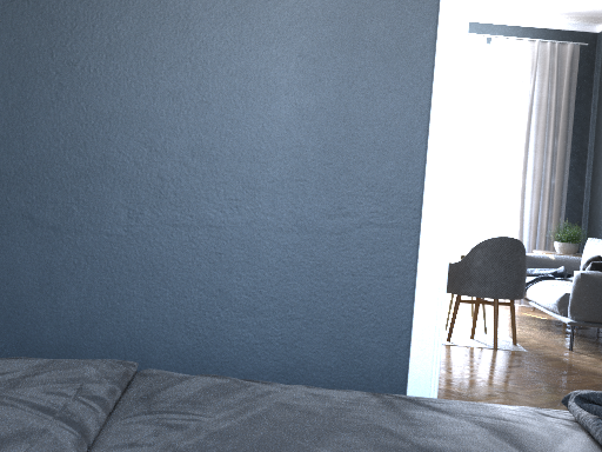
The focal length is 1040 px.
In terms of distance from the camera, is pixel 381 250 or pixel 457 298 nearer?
pixel 381 250

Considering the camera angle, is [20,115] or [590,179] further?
[590,179]

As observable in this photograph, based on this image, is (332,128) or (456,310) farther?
(456,310)

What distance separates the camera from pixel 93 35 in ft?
11.3

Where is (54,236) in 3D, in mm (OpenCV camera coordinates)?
(-816, 32, 3466)

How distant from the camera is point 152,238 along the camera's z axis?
3463 mm

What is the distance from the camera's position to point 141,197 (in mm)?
3459

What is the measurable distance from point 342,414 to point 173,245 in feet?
5.09

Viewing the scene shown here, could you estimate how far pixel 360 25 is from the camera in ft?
11.2

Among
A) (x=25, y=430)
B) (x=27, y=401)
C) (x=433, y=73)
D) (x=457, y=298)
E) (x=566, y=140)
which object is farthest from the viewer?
(x=566, y=140)

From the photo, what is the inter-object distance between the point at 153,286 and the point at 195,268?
15 cm

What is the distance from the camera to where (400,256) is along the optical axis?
346cm

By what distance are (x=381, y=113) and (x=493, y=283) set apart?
4.28 metres

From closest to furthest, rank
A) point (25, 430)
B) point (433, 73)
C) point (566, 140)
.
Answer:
point (25, 430), point (433, 73), point (566, 140)

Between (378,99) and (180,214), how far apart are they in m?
0.76

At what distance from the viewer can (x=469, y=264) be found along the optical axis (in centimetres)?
753

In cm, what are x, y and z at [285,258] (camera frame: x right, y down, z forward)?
(-5, 11, 346)

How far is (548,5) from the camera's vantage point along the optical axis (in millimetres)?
10017

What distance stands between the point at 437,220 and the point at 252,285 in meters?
0.65

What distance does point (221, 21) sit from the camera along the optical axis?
11.3 feet

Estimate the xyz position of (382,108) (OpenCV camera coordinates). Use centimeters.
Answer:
(27, -39, 344)

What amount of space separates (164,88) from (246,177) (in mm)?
401

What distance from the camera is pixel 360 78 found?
3437 millimetres
